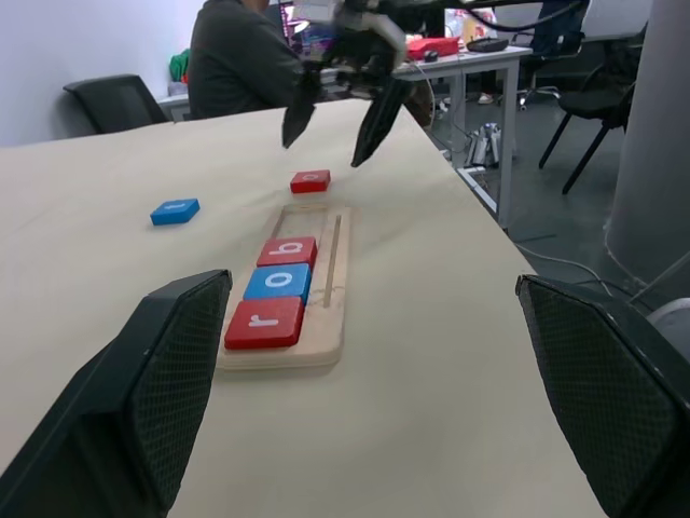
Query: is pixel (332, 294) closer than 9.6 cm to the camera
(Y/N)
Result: N
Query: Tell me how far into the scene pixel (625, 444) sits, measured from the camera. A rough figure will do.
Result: 7 cm
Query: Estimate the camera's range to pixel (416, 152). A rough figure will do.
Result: 46 cm
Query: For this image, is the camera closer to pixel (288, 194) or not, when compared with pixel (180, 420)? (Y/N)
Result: N
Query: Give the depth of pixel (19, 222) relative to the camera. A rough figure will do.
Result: 43 cm
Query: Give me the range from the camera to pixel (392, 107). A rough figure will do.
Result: 32 cm
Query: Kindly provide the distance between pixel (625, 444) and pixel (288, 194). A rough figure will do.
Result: 35 cm
